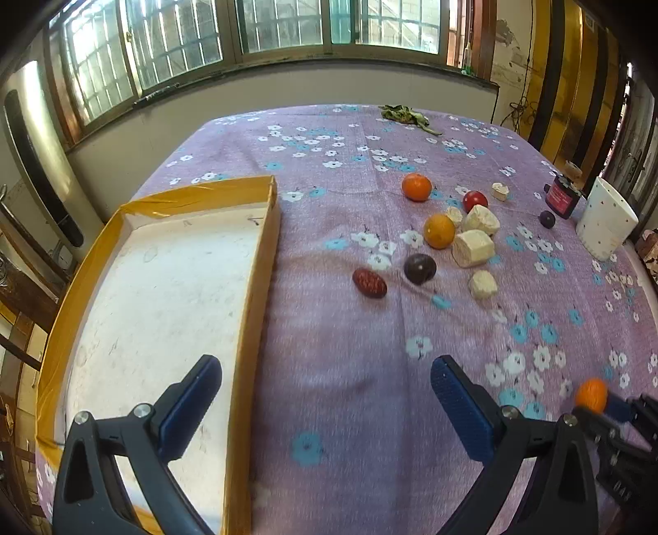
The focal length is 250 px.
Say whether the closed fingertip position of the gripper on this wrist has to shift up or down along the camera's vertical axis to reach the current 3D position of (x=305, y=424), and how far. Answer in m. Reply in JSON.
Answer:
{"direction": "down", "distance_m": 0.056}

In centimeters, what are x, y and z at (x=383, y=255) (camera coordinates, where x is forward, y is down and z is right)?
(21.9, -2.5, 5.2)

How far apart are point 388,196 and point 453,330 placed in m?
0.171

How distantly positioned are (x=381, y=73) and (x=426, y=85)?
0.238 meters

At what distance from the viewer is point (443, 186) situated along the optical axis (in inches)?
11.58

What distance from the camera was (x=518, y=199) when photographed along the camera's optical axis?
0.286m

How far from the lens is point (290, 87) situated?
93.9cm

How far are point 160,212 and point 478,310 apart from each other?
0.369m

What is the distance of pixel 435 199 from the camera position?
27.7 cm

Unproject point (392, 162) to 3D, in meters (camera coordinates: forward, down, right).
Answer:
(0.333, -0.178, 0.098)

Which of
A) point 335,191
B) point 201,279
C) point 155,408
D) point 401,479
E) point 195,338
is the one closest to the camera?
point 155,408

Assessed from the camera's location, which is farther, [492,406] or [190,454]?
[190,454]

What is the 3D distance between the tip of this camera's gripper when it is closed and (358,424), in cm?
6.1

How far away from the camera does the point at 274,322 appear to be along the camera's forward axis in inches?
7.49

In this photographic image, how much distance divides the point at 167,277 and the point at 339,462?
0.225 metres

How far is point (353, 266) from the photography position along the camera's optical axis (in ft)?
0.705

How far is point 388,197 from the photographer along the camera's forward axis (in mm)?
274

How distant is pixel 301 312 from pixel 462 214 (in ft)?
0.709

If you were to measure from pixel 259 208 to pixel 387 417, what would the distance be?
0.243 metres

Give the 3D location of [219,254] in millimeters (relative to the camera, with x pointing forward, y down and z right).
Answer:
(235, -29, -104)

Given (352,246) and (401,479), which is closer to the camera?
(401,479)

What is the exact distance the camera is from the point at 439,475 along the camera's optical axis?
0.115m

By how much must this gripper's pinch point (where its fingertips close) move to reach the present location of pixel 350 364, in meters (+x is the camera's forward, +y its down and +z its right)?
(0.038, 0.021, 0.018)

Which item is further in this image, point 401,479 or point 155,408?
point 401,479

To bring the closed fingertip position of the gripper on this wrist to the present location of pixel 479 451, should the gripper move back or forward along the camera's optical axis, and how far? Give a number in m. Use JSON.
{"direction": "back", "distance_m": 0.073}

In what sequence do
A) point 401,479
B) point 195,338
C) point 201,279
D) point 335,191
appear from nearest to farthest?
1. point 401,479
2. point 195,338
3. point 201,279
4. point 335,191

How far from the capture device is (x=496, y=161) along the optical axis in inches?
14.17
